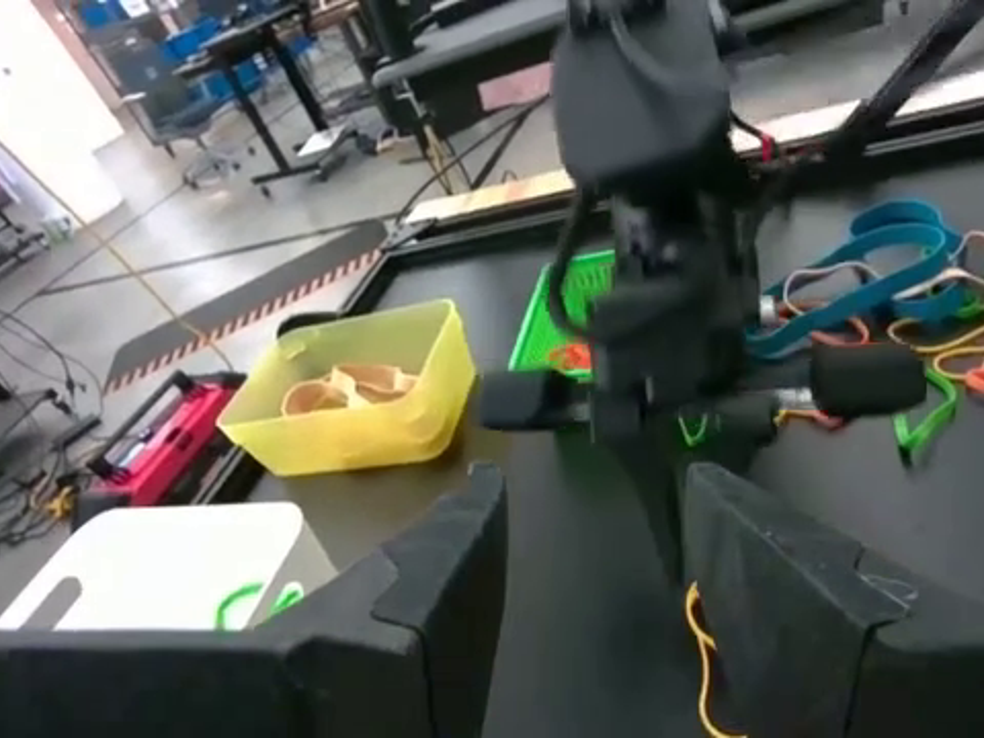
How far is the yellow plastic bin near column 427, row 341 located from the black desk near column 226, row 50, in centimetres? 443.3
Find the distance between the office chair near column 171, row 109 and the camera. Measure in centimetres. 481.6
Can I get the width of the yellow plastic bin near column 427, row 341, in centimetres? 20.6
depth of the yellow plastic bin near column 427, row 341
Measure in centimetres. 56.7
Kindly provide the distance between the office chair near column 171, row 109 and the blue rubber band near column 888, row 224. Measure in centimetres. 553.2
